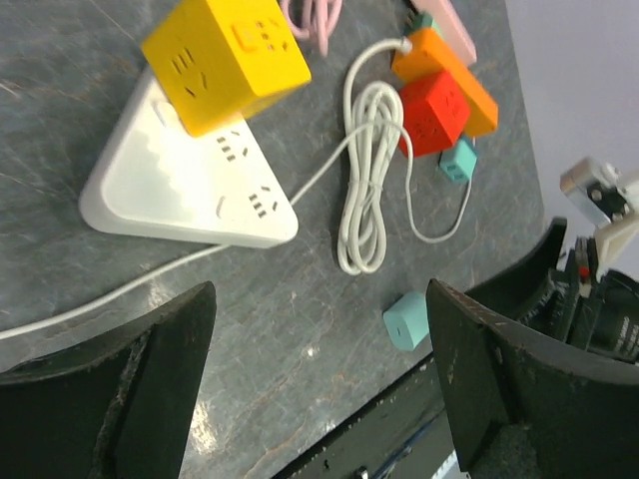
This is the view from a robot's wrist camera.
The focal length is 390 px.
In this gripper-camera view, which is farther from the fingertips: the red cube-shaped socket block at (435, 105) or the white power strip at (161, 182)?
The red cube-shaped socket block.
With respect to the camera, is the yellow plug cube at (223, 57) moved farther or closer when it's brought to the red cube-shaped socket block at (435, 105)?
Farther.
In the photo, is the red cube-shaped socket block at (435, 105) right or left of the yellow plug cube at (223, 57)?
Right.
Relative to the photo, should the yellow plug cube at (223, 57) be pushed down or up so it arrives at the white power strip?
Down.
